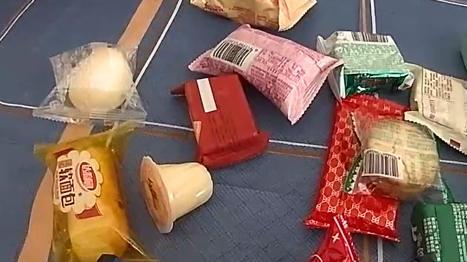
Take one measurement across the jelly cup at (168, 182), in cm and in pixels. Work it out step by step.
Real size ≈ 4.2 cm
Edges: (147, 156), (192, 211)
Apparent size = √((192 − 147)² + (211 − 156)²) = 71 px
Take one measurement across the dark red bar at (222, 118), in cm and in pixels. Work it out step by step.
Real size ≈ 4.1 cm
Edges: (192, 129), (250, 109)
Apparent size = √((250 − 192)² + (129 − 109)²) = 61 px
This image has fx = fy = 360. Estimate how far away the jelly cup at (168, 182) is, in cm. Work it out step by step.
Distance = focal length × real size / apparent size = 360 × 4.2 / 71 = 21.3 cm
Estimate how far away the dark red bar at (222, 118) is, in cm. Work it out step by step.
Distance = focal length × real size / apparent size = 360 × 4.1 / 61 = 24.2 cm
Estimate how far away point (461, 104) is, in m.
0.253
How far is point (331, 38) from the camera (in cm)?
28.7
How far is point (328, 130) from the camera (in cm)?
26.3
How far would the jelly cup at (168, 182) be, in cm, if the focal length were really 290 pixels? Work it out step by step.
Distance = focal length × real size / apparent size = 290 × 4.2 / 71 = 17.2 cm
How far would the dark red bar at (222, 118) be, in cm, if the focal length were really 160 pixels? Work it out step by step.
Distance = focal length × real size / apparent size = 160 × 4.1 / 61 = 10.8 cm
